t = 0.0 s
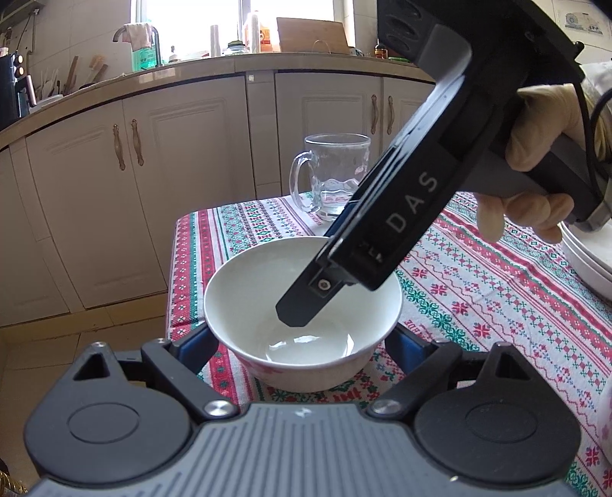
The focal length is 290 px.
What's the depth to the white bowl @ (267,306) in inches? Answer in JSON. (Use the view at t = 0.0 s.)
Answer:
{"result_in": 7.4}
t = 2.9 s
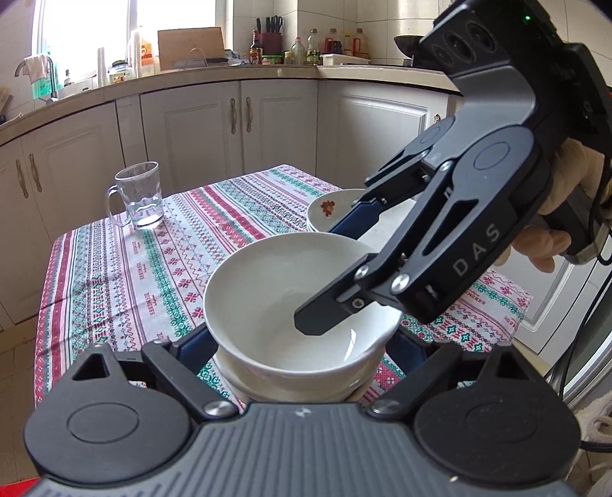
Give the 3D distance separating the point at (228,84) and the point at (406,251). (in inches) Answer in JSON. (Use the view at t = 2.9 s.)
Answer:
{"result_in": 41.8}
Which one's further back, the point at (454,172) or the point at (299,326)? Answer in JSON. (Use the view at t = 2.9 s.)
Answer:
{"result": "point at (299,326)"}
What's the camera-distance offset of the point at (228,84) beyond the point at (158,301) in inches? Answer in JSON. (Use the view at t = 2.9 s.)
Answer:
{"result_in": 23.5}
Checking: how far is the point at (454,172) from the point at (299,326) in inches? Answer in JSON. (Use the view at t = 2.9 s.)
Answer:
{"result_in": 4.0}
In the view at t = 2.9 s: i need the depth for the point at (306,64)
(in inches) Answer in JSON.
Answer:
{"result_in": 48.1}
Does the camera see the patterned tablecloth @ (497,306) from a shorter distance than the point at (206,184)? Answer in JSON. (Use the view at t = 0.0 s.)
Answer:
{"result": true}
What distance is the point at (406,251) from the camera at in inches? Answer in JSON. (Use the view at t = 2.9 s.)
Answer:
{"result_in": 4.1}
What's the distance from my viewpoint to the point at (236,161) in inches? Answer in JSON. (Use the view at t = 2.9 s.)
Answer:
{"result_in": 42.8}
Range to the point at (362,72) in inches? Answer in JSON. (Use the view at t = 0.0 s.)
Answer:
{"result_in": 31.0}
